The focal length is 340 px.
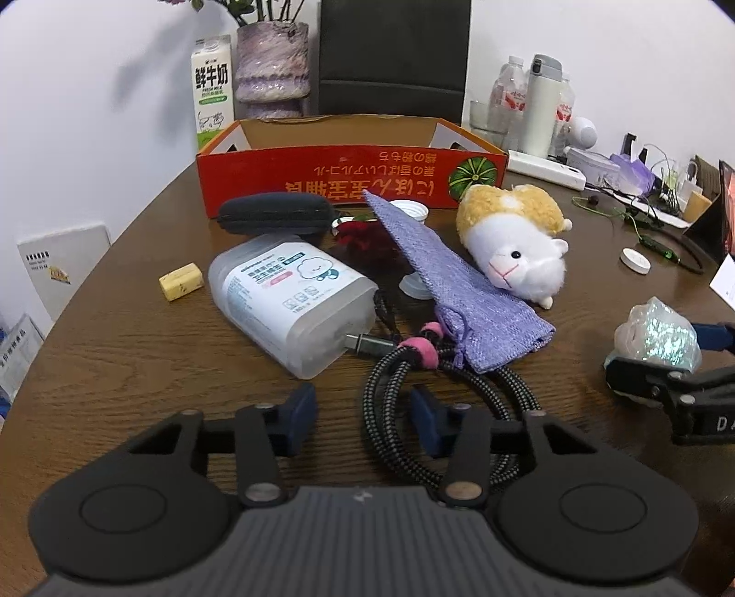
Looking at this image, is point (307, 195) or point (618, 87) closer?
point (307, 195)

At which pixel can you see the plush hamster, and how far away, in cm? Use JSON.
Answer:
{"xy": [515, 239], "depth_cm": 22.3}

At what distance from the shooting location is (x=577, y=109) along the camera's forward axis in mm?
618

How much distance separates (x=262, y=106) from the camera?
49.5 cm

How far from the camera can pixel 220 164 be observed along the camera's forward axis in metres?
0.296

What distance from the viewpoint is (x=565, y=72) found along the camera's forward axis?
558 millimetres

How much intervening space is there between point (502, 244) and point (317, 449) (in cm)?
17.8

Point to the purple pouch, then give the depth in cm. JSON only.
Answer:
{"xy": [460, 294], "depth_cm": 19.4}

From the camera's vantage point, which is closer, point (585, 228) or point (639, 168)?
point (585, 228)

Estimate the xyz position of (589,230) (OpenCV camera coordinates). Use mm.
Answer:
(292, -100, 372)

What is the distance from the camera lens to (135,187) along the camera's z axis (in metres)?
0.646

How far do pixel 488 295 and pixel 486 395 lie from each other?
0.071 metres

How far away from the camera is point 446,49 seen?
0.452m

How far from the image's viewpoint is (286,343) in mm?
160

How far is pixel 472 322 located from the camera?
0.180 metres

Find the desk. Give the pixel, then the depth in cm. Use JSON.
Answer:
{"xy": [115, 349], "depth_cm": 18.9}

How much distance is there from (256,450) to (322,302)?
0.332 ft

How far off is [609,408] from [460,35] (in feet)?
1.926

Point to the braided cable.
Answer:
(389,395)

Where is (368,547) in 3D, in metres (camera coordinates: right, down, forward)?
(0.001, 0.038, 0.045)

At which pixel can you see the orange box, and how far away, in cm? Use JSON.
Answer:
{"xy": [349, 170], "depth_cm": 32.2}

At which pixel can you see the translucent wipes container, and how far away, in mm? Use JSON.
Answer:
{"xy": [294, 299], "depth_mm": 169}
